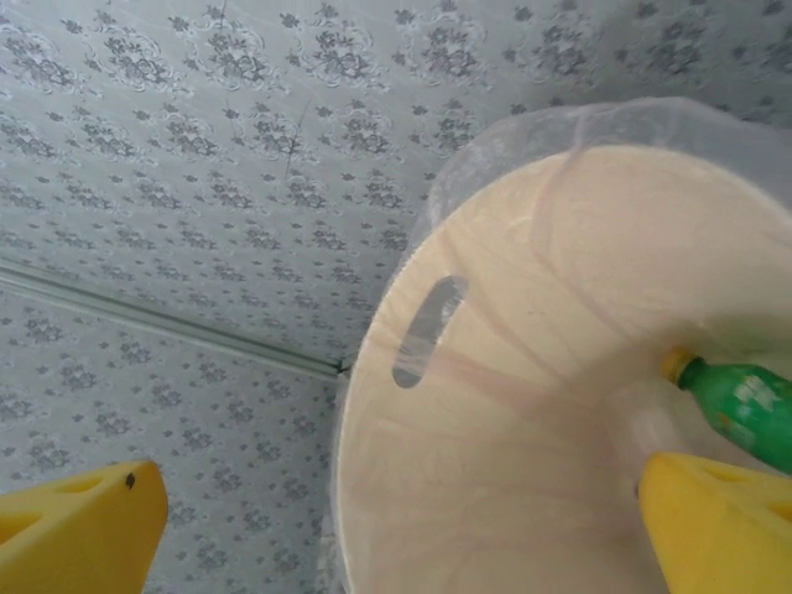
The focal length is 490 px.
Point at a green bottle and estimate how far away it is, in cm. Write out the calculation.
Location: (748, 406)
Opposite edges: (722, 434), (756, 365)
Apparent size = √((756 − 722)² + (434 − 365)²) = 77 px
True size ≈ 5.6 cm
Distance = focal length × true size ÷ apparent size = 490 × 5.6 ÷ 77 = 35.6 cm
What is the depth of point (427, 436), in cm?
34.3
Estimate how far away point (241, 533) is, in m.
0.80
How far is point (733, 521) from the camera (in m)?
0.07
